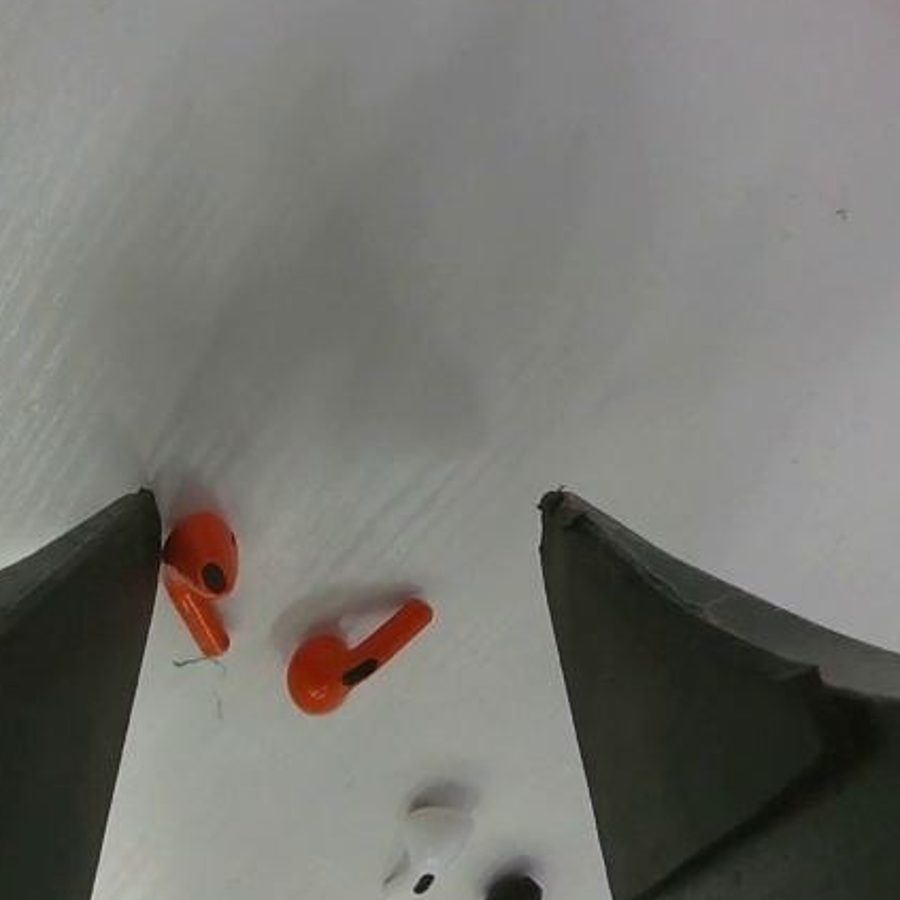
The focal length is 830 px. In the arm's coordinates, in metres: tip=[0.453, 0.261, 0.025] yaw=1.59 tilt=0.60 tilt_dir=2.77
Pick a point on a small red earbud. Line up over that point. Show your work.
Small red earbud: pixel (201, 545)
Where the gripper would land: (335, 484)
Gap right in the picture ~ -0.026 m
Gap up in the picture ~ -0.008 m
Picture right, in the arm's axes = (cos(yaw), sin(yaw)) = (cos(1.59), sin(1.59)) = (-0.019, 1.000)
Picture up, in the arm's axes = (-sin(yaw), cos(yaw)) = (-1.000, -0.019)
Move = gap right * picture right + gap up * picture up = -0.026 * (-0.019, 1.000) + (-0.008) * (-1.000, -0.019) = (0.008, -0.026) m
New position = tip + move = (0.453, 0.261) + (0.008, -0.026) = (0.461, 0.235) m
Length of the move = sqrt(0.008**2 + (-0.026)**2) = 0.027 m
Lined up before moving (within 0.02 m)? 0.027 >= 0.02, so no
